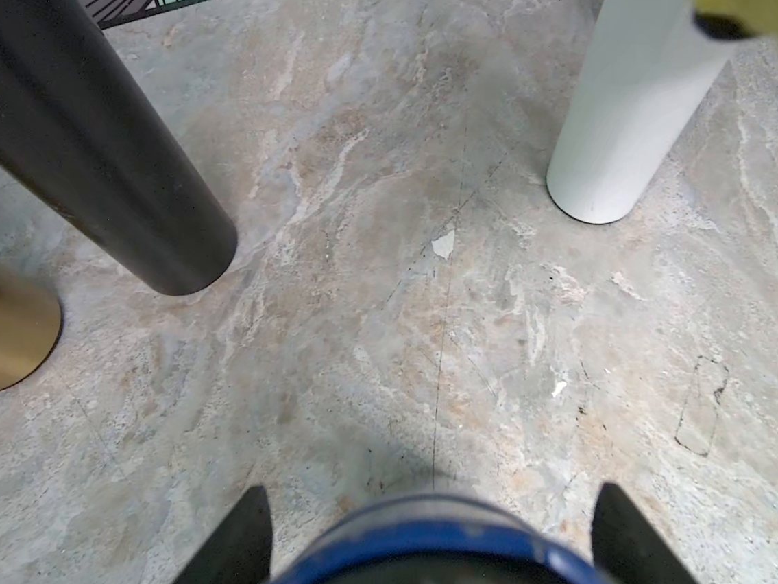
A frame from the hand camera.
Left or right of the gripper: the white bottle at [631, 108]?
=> Right
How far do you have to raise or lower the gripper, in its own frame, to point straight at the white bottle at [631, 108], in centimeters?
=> 3.8 cm up
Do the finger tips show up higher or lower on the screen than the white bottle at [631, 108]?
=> Lower
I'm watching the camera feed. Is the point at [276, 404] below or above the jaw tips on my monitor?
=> Above
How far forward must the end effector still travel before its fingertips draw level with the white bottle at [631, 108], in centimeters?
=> 17.9 cm
